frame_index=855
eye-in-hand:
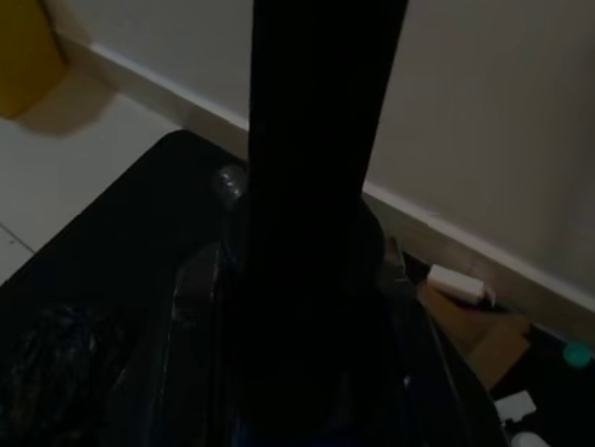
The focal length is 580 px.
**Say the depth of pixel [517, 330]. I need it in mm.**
691 mm.

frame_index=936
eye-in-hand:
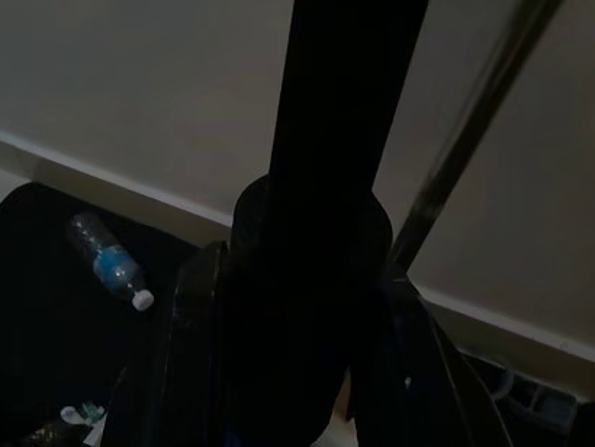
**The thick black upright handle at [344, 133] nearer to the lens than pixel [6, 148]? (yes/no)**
Yes.

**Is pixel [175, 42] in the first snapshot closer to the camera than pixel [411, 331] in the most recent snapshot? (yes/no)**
No.

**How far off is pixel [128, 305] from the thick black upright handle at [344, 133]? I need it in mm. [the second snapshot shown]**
701 mm.

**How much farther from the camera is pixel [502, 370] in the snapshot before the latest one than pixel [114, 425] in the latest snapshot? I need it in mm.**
584 mm.

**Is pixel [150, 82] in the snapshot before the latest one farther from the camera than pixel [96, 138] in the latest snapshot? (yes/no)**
Yes.

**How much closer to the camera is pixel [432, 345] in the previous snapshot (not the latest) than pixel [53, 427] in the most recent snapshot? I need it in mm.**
538 mm.

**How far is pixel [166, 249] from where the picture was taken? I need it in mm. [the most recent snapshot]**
777 mm.

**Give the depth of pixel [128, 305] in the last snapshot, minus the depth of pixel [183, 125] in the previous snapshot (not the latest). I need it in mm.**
-177 mm.

